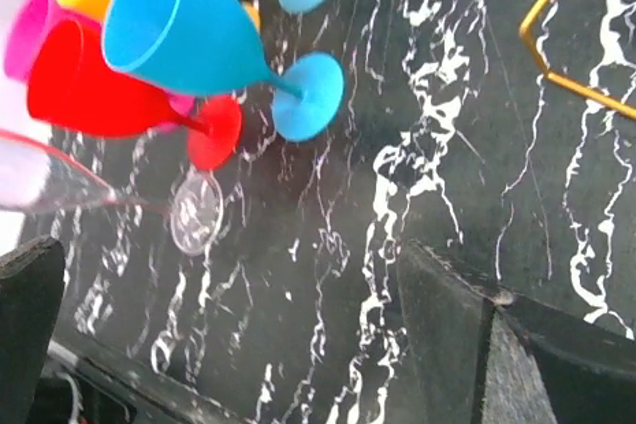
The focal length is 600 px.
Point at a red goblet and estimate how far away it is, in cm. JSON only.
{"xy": [86, 99], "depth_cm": 43.0}
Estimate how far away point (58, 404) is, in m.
0.564
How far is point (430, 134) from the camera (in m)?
0.395
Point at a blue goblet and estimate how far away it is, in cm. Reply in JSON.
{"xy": [179, 34], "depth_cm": 35.1}
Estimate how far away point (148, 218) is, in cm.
60.1
